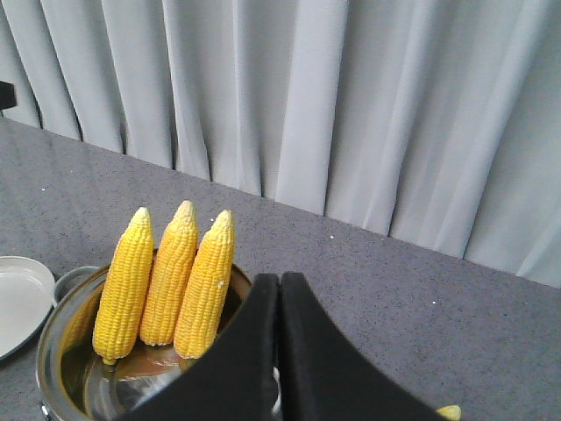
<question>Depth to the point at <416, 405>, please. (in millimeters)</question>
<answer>62 millimeters</answer>
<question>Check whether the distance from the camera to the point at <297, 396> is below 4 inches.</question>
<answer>yes</answer>
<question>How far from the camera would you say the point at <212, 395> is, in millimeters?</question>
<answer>63 millimeters</answer>
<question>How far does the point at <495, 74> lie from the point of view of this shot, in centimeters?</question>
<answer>56.0 centimeters</answer>
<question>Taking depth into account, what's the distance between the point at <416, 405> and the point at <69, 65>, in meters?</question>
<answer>0.960 meters</answer>
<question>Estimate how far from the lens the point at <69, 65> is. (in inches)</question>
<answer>34.1 inches</answer>
